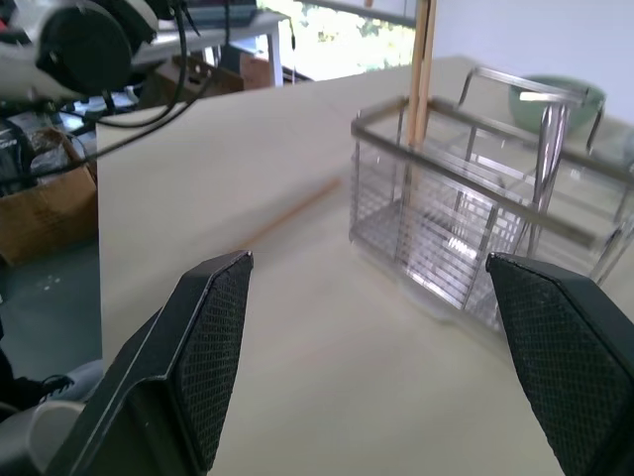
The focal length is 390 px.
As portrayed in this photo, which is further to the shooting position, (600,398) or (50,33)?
(50,33)

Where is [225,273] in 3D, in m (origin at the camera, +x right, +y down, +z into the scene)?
(-0.018, 0.007, 0.079)

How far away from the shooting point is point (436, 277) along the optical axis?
0.343 m

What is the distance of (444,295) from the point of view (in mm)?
331

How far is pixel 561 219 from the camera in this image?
218 millimetres

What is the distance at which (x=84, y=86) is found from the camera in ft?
0.918

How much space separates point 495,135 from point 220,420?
29.7 cm

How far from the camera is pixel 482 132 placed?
0.303m

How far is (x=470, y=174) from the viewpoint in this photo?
0.247m

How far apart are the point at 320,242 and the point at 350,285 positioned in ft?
0.209

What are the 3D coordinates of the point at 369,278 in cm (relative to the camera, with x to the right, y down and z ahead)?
(5.3, 3.8, 36.4)

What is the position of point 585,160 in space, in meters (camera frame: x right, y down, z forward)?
(0.185, -0.052, 0.262)

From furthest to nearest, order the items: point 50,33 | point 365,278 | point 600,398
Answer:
1. point 365,278
2. point 50,33
3. point 600,398

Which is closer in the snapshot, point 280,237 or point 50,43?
point 50,43

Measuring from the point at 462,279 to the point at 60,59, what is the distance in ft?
1.134

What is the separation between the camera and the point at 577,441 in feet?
0.215

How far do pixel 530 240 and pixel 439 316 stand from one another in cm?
10.5

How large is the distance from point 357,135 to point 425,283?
0.140 metres

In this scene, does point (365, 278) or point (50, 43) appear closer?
point (50, 43)

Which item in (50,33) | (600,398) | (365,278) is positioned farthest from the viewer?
(365,278)

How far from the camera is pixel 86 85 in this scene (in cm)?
28.0

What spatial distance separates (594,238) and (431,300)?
142 mm

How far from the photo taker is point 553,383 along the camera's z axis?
0.072 metres
